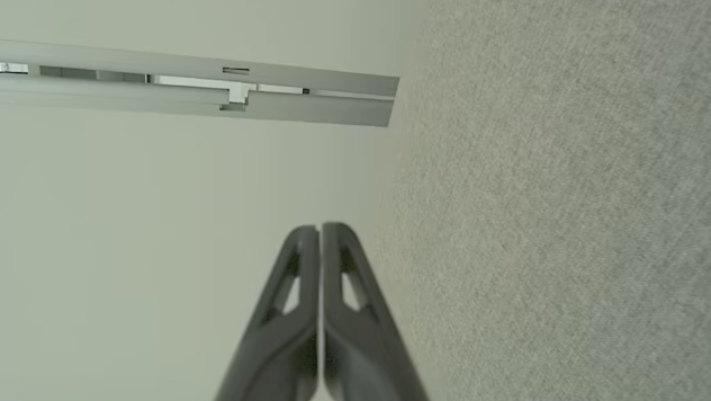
Please report the distance between the lens and the point at 251,144. roughly 80.1 centimetres
Estimate how far the point at 511,86 lies from the point at 462,260 in the physical scene. roughly 8.9 centimetres
Kindly provide the distance between the point at 453,17 and the point at 186,346. roughly 85.8 centimetres
Which is closest to the camera between the point at 462,260 and the point at 98,124? the point at 462,260
Which is further off, the point at 453,17 or the point at 186,346? the point at 186,346
